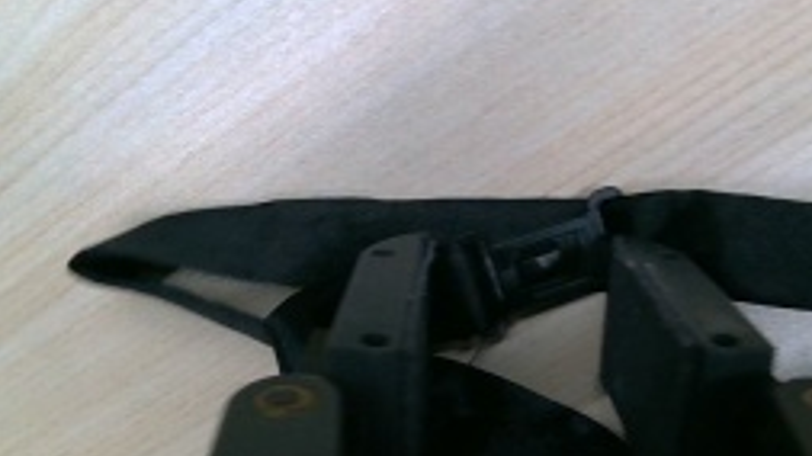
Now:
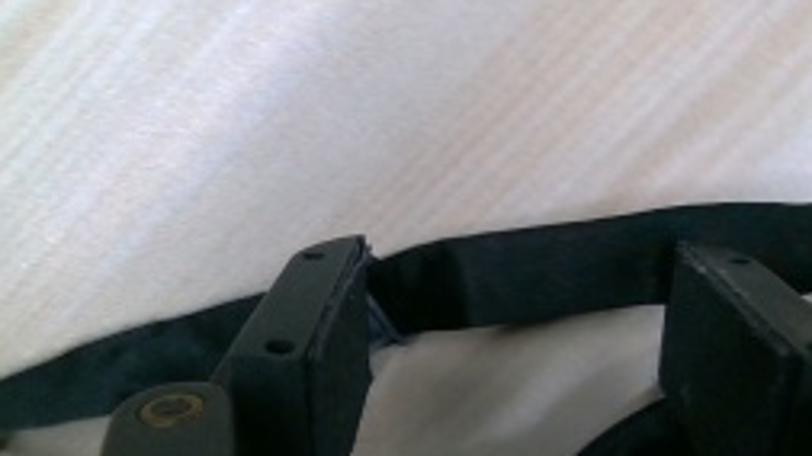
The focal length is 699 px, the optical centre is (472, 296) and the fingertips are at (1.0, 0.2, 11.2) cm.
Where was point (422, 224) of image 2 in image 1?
[674, 158]
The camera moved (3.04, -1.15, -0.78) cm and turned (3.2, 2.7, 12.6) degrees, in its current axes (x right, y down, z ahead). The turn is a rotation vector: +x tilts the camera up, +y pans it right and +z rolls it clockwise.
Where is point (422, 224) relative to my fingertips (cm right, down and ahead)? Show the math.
Same point in image 1: (674, 158)
Lens distortion: small
With the camera's turn undone = (674, 158) rotated by (-3.2, -2.7, -12.6) degrees = (607, 163)
Disparity in x = 607 - 422 = 185 px
Pixels from centre = 607 - 472 = 135 px
Depth = (focal length * move right - pixels from centre * move ahead) / disparity = (699 * 3.04 - 135 * (-0.78)) / 185 = (2124.96 - (-105.3)) / 185 = 2230.26 / 185 = 12.1 cm
Right of the camera = (x - centre x) * depth / focal length = (422 - 472) * 12.1 / 699 = -0.9 cm
Down from the camera = (y - centre y) * depth / focal length = (224 - 296) * 12.1 / 699 = -1.2 cm
Offset = (right, down, depth) - fingertips = (-0.9, -1.2, 12.1) - (1.0, 0.2, 11.2) = (-1.9, -1.4, 0.9) cm
Between the fingers? maybe
